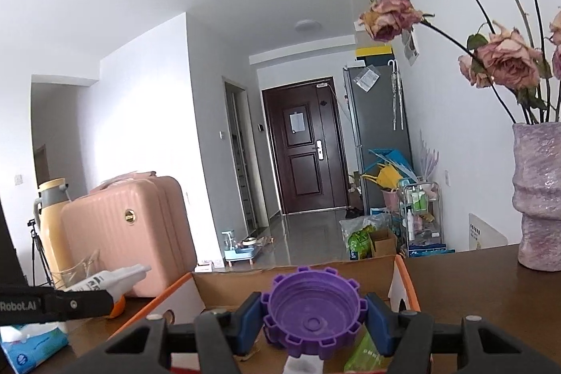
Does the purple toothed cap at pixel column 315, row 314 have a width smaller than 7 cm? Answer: Yes.
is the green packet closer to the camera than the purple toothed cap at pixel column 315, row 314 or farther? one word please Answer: Farther.
